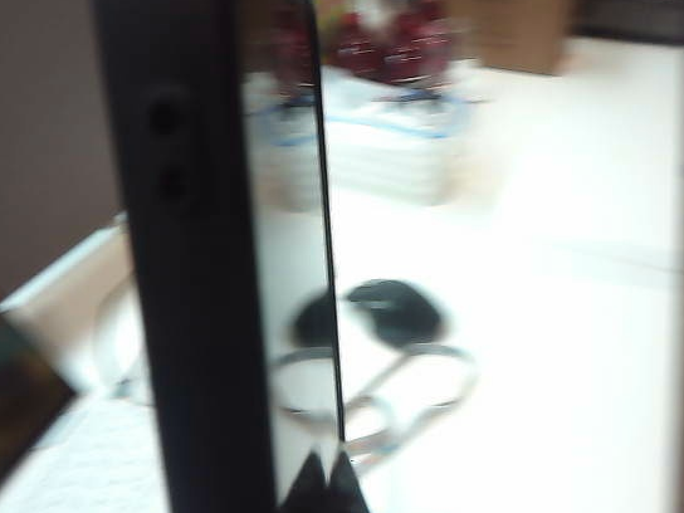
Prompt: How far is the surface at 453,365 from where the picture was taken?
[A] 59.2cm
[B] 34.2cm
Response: A

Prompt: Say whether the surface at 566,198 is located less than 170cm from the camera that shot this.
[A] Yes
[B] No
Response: A

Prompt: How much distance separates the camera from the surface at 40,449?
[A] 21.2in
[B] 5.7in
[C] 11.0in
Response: A

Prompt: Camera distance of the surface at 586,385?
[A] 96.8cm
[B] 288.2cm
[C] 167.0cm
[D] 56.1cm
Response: D

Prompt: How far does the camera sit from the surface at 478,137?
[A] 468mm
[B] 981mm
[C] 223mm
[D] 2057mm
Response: B

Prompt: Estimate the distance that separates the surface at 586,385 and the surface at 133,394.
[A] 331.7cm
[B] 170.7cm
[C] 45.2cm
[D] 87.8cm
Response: C

